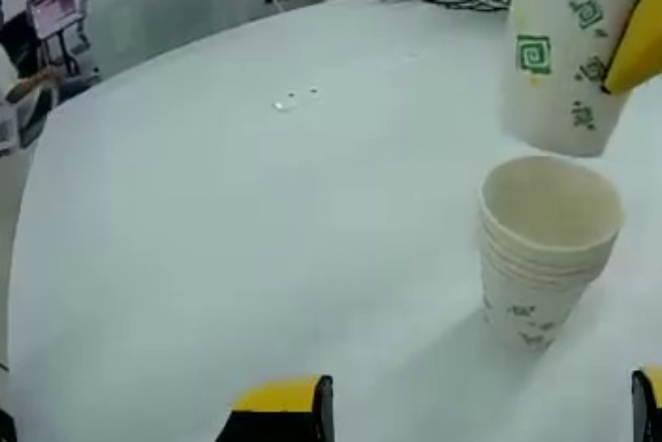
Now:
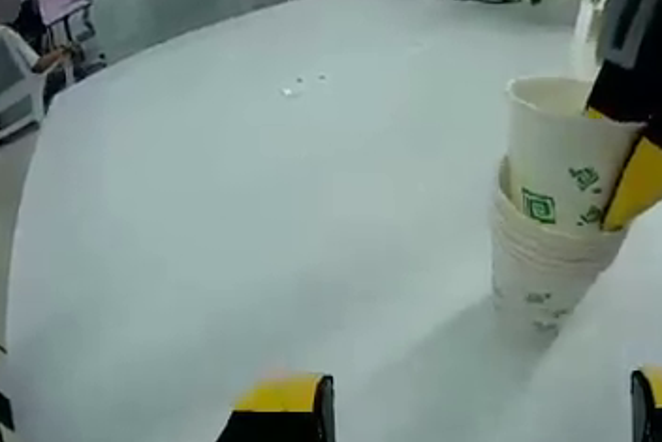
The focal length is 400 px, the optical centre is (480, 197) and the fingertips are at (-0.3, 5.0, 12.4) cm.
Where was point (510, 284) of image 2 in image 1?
[499, 298]
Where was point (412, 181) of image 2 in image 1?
[404, 195]
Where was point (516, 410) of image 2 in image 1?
[511, 418]
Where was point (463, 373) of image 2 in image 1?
[457, 382]
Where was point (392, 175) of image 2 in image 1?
[384, 189]
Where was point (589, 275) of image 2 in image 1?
[579, 286]
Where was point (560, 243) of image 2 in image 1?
[548, 258]
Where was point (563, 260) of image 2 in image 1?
[551, 275]
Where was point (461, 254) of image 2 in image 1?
[452, 267]
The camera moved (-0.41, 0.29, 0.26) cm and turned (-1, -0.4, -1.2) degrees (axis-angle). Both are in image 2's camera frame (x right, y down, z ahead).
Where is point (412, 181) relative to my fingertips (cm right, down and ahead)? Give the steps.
Same point in image 1: (404, 195)
Lens distortion: small
Corrected for the turn = (404, 195) rotated by (1, 0.4, 1.2) degrees = (407, 186)
Disparity in x = 407 - 412 = -5 px, too small to triangulate
Estimated depth ≈ 36.0 cm
Right of the camera = (x - centre x) × depth / focal length = (412 - 480) × 36.0 / 400 = -6.1 cm
Down from the camera = (y - centre y) × depth / focal length = (181 - 197) × 36.0 / 400 = -1.4 cm
From the fingertips = (right, down, depth) - fingertips = (-6.1, -1.4, 36.0) - (-0.3, 5.0, 12.4) = (-5.8, -6.4, 23.6) cm
If I closed now, would that point be between the fingertips? no
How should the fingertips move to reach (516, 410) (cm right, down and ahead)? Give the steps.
Same point in image 1: (511, 418)
Lens distortion: too large to triangulate
Estimated depth ≈ 20.8 cm
Right of the camera ≈ 2.1 cm
Down from the camera ≈ 12.4 cm
From the fingertips = (right, down, depth) - fingertips = (2.1, 12.4, 20.8) - (-0.3, 5.0, 12.4) = (2.4, 7.4, 8.4) cm
If I closed now, would that point be between the fingertips? no
